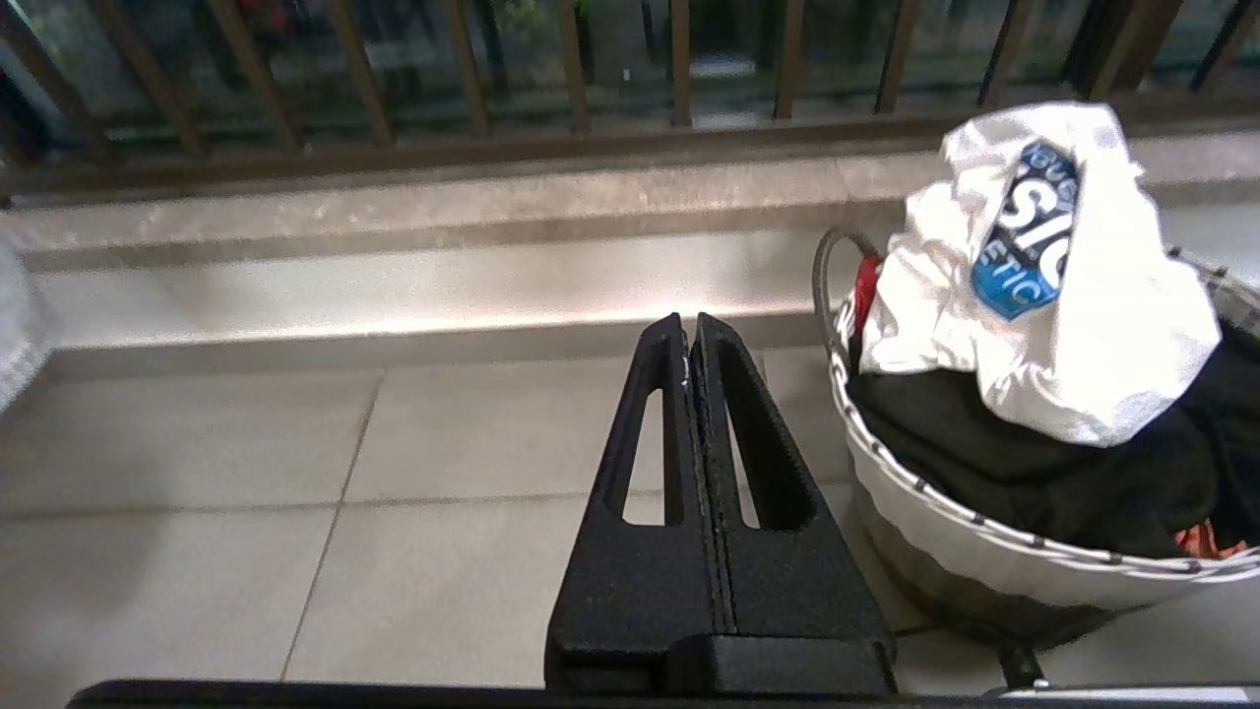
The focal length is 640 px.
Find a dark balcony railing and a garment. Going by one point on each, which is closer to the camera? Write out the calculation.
Dark balcony railing: pixel (172, 95), depth ≈ 77.9 cm
Garment: pixel (1087, 357), depth ≈ 44.0 cm
Depths: 44.0 < 77.9
Closer: garment
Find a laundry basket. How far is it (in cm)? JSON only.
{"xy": [1012, 587], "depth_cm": 49.2}
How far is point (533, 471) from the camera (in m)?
0.878
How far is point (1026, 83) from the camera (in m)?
0.819
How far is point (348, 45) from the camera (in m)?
0.736
